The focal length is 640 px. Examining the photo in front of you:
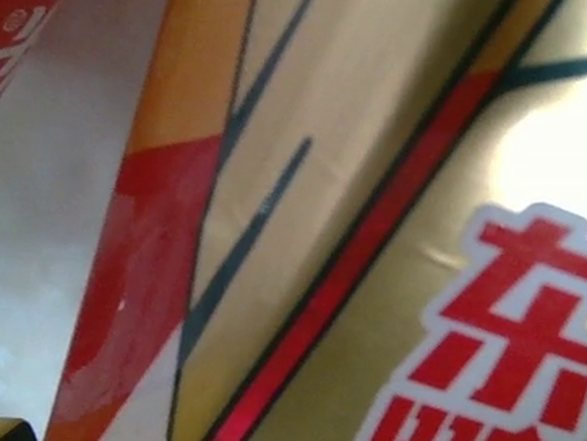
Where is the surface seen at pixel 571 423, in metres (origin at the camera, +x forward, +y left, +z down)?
(0.055, -0.025, 0.018)

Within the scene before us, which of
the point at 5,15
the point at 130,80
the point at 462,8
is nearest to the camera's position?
the point at 462,8

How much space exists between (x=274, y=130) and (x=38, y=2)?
0.042 metres

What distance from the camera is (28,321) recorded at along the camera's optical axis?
141mm

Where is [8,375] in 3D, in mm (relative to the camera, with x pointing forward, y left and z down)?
(148, 64, 35)

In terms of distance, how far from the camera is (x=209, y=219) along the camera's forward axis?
2.23 inches

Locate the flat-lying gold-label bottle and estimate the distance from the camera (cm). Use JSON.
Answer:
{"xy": [479, 234], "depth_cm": 5.1}

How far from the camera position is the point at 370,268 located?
5.3cm

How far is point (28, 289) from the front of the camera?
13.7 centimetres

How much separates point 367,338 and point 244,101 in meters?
0.023

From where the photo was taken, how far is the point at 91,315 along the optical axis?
67mm

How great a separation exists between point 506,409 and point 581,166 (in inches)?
0.88

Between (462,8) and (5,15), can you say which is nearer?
(462,8)

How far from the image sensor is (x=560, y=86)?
0.048m

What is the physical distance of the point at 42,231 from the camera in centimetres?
13.0

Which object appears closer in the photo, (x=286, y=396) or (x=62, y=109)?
(x=286, y=396)

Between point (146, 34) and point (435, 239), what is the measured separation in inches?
2.97

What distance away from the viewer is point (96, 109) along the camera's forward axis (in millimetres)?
117
